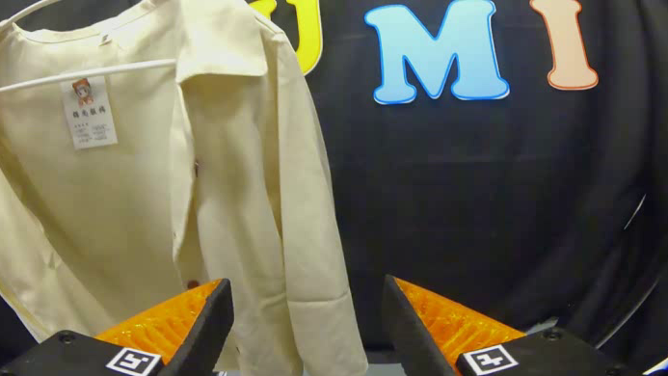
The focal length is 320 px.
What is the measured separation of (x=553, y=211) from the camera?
757 mm

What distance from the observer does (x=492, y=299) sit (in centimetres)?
90.4

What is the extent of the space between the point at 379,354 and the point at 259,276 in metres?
0.956

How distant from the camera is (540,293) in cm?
87.8

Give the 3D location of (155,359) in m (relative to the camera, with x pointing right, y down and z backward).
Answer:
(-0.048, 0.058, -0.064)

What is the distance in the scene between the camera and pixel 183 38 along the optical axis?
0.187 meters

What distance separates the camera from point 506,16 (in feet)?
1.988

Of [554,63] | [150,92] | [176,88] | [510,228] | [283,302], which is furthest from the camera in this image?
[510,228]

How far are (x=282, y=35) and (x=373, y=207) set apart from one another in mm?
681

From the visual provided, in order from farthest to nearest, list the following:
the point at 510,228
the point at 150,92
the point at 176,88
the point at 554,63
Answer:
the point at 510,228 > the point at 554,63 > the point at 150,92 > the point at 176,88

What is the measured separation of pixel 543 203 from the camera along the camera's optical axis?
2.484 feet

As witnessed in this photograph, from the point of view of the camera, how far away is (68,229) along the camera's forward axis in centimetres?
23.8

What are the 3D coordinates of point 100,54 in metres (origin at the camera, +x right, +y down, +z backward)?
(-0.221, -0.138, -0.202)

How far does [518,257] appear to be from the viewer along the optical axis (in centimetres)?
83.5

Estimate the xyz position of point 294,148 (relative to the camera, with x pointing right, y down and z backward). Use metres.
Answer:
(-0.036, -0.040, -0.277)

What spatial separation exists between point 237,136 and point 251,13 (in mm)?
130

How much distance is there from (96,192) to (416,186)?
0.743m

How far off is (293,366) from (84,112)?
0.438m

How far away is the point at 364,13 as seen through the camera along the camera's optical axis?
0.697 meters

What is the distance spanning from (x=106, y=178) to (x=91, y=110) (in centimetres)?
7.9

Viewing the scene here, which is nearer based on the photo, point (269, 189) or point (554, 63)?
point (269, 189)

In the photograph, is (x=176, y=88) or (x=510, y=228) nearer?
(x=176, y=88)

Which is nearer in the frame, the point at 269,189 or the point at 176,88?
the point at 176,88
